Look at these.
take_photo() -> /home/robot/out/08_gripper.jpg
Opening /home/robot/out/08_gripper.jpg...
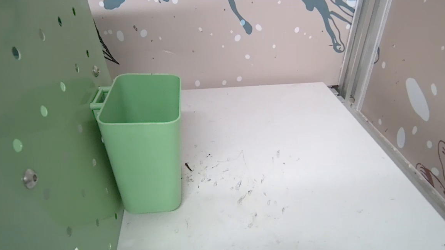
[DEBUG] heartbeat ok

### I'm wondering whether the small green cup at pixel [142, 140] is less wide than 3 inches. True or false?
true

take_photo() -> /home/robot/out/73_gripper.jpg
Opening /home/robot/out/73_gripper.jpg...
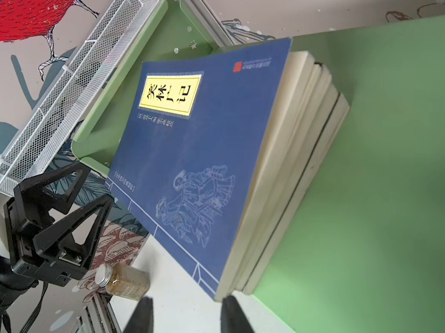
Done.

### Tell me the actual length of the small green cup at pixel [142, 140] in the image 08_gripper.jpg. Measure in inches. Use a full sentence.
In real life, the small green cup at pixel [142, 140] in the image 08_gripper.jpg is about 5 inches long.

